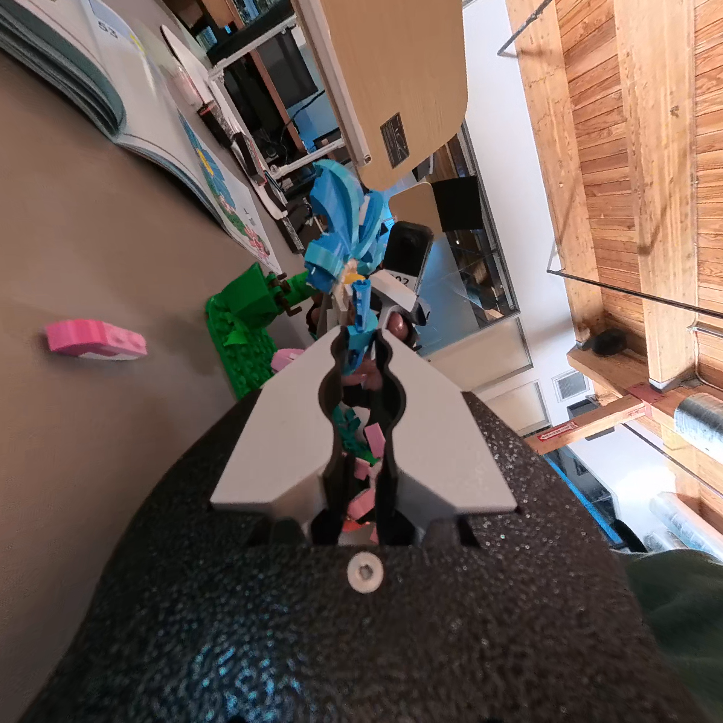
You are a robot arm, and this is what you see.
please estimate depth for the spot at pixel (695, 369)
=> 327 cm
What's the camera depth reading for the spot at pixel (595, 274)?
=> 401 cm
Depth estimate for the spot at pixel (562, 151), please.
=> 340 cm
Report the point-to-point distance between the spot at pixel (92, 148) and the spot at pixel (645, 154).
=> 360 cm
farther from camera: the spot at pixel (92, 148) or the spot at pixel (434, 484)?
=> the spot at pixel (92, 148)
Where along the depth axis is the spot at pixel (688, 4), counting from the camera?
=> 201 cm
Along the viewing direction, how far away is the spot at pixel (645, 154)?
=> 239 cm
What's the straight distance from the spot at pixel (434, 484) over to the spot at pixel (595, 274)?
=> 514 cm
